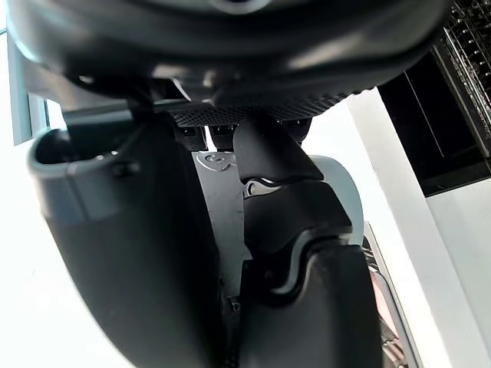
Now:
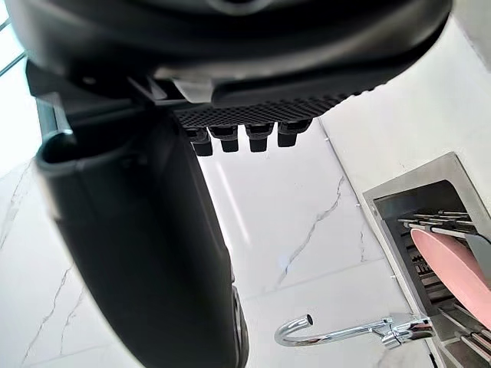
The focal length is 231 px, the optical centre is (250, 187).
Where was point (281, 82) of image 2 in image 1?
on the gripper
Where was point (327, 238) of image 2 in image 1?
hidden
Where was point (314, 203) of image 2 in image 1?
hidden
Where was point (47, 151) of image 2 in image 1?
on the gripper
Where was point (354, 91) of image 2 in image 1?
on the gripper
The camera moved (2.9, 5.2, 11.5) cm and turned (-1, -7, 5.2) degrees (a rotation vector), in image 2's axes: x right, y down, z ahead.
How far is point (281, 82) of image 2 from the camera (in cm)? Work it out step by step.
In image 1: it moves with the camera, so can't triangulate
Depth by eye ≈ 5.5 cm
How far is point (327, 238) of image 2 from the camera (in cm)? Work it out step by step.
In image 1: hidden, so can't triangulate
Depth by eye ≈ 65.3 cm
